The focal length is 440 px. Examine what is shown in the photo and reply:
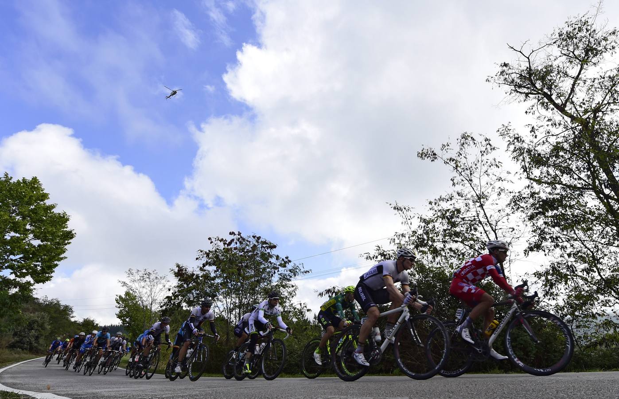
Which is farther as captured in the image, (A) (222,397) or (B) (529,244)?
(B) (529,244)

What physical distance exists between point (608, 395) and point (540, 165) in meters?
17.0

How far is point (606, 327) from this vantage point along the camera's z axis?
15.5 m

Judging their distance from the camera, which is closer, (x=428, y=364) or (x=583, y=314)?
(x=428, y=364)

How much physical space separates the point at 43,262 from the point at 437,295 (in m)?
24.6

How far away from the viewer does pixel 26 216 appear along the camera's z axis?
26.9 m

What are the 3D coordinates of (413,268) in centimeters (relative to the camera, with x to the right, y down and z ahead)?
(350, 233, 1467)

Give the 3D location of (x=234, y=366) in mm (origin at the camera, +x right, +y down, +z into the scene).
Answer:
(-1849, 4096, 10703)

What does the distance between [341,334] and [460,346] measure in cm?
174

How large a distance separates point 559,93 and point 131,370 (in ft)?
70.2

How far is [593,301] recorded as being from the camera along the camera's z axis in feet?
52.1

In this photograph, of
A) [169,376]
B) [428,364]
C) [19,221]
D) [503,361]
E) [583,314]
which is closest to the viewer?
[428,364]

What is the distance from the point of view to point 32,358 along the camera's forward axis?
50.2 metres

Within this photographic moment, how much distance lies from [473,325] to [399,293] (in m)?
1.10

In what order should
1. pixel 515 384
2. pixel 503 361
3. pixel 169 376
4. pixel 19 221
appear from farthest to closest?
pixel 19 221 → pixel 169 376 → pixel 503 361 → pixel 515 384

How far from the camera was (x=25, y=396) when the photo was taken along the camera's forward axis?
5.09 meters

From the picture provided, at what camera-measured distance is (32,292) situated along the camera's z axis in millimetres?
28016

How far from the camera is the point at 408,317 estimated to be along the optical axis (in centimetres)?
599

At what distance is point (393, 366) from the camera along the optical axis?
12.4m

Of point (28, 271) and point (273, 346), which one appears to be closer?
point (273, 346)

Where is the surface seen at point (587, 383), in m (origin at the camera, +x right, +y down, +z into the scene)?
(2.65, 1.75, 4.16)

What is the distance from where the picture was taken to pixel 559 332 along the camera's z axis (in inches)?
220

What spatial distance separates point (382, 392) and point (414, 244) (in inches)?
624
